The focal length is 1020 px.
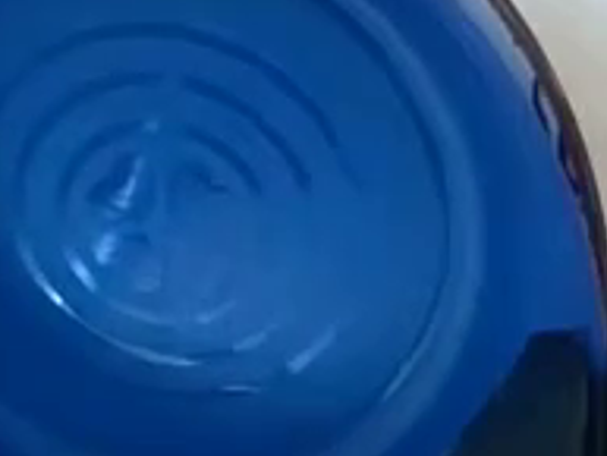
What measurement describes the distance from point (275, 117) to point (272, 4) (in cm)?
1.5

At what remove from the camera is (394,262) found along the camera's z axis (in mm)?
140

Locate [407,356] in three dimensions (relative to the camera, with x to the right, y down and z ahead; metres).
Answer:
(0.015, 0.018, 0.142)

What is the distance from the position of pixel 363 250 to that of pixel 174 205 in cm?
2.7

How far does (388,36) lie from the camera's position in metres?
0.129

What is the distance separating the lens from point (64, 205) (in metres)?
0.152

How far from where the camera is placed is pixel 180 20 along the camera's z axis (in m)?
0.138

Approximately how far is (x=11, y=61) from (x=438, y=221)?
61mm

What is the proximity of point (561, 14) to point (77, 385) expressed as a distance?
91mm

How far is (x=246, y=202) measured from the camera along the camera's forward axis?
0.476ft

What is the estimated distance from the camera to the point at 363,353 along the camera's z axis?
0.145m

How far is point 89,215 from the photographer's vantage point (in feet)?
0.497

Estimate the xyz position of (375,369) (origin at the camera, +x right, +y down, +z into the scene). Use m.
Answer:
(0.011, 0.020, 0.144)

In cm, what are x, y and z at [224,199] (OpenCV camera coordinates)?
(-1.0, -0.4, 14.6)

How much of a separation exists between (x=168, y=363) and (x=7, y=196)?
0.106 ft

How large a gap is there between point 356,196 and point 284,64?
0.066 feet

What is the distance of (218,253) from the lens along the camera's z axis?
0.148 metres

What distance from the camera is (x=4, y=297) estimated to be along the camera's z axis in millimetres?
157
